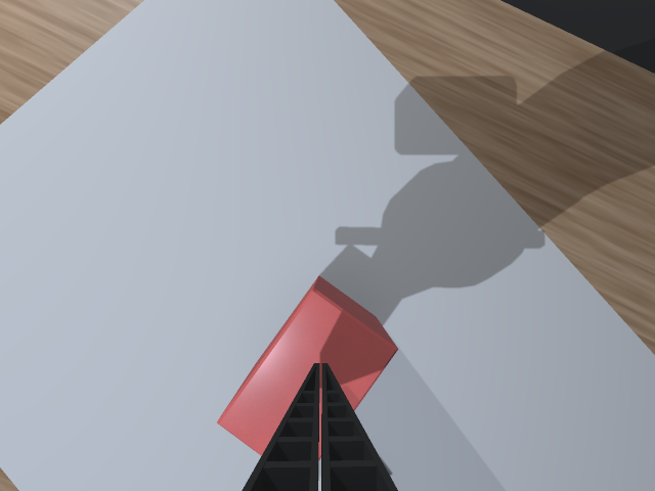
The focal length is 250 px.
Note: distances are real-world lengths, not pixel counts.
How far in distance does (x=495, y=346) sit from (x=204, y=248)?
0.734ft

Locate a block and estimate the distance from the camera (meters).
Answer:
[296,355], 0.121 meters

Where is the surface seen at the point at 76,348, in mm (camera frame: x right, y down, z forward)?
(-184, 75, 186)

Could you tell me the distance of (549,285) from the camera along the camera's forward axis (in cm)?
18.3

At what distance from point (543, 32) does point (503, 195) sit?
0.126m

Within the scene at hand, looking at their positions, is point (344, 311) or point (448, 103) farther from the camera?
point (448, 103)

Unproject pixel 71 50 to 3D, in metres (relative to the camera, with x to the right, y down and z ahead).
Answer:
(-0.193, -0.147, 0.191)

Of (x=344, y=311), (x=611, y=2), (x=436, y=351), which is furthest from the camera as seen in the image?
(x=611, y=2)

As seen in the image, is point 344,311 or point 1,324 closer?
point 344,311

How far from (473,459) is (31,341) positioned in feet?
1.091

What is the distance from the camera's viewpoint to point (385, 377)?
183 mm

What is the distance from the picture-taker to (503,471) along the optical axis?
181mm

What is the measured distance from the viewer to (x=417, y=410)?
182 mm

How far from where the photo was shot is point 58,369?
18.5 cm

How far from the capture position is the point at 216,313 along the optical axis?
185 mm

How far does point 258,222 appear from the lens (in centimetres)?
18.6

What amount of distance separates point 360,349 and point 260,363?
0.159 feet

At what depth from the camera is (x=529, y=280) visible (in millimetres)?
183
